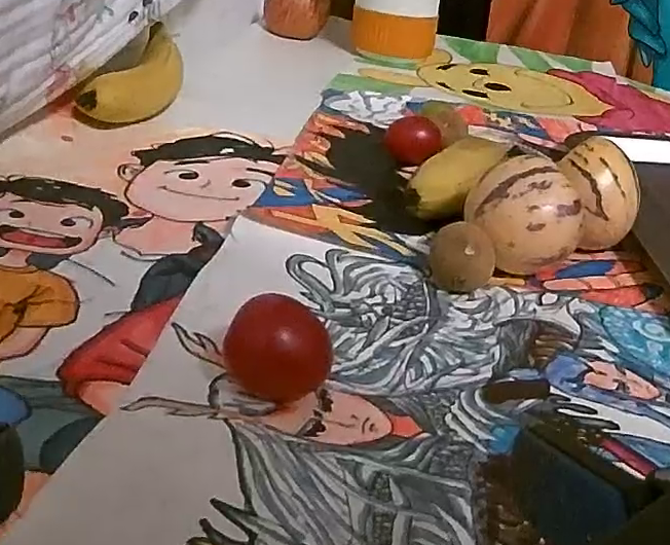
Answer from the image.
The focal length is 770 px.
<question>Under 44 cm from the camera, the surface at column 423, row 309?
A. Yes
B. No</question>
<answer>A. Yes</answer>
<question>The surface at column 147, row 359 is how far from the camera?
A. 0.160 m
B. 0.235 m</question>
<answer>B. 0.235 m</answer>
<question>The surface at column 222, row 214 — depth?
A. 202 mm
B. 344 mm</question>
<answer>B. 344 mm</answer>
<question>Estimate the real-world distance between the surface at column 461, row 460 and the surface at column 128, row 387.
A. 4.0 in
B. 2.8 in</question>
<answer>A. 4.0 in</answer>
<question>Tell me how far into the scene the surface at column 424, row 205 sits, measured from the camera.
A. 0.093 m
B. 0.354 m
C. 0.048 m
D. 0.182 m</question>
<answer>B. 0.354 m</answer>
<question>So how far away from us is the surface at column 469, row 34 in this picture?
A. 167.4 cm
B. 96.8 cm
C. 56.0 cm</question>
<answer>B. 96.8 cm</answer>
